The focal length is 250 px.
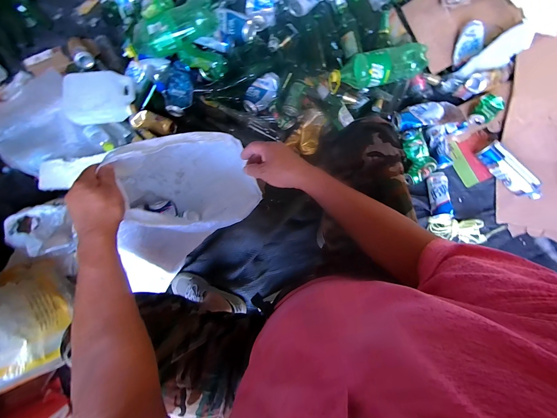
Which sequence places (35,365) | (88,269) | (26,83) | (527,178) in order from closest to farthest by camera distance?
(88,269) → (35,365) → (527,178) → (26,83)

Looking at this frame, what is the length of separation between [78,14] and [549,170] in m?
1.979

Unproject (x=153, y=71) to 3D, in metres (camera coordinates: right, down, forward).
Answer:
(-0.457, -0.502, 0.911)

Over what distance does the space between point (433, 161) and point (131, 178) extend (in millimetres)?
1027

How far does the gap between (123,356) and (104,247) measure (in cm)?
15.1

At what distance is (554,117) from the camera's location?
3.023ft

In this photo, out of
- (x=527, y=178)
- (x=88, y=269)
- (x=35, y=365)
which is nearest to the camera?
(x=88, y=269)

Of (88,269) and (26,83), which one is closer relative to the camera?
(88,269)

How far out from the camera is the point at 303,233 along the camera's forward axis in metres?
0.906

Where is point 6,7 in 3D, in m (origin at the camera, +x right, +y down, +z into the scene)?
(-1.152, -0.854, 1.058)

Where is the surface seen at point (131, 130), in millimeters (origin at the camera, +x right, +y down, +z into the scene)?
(-562, -300, 956)

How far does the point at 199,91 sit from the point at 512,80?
3.862ft

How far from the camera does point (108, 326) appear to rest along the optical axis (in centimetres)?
31.1

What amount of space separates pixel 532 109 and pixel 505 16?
340mm

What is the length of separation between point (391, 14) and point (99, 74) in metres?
1.039

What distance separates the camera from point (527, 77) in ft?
3.001

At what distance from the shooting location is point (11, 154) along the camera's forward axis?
915 mm

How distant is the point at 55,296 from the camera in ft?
2.478

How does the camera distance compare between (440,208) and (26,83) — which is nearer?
(440,208)

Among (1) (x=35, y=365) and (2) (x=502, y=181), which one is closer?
(1) (x=35, y=365)

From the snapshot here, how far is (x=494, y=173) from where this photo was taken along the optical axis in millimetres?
918

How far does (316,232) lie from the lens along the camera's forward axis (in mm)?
911

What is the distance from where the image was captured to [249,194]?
0.689 meters
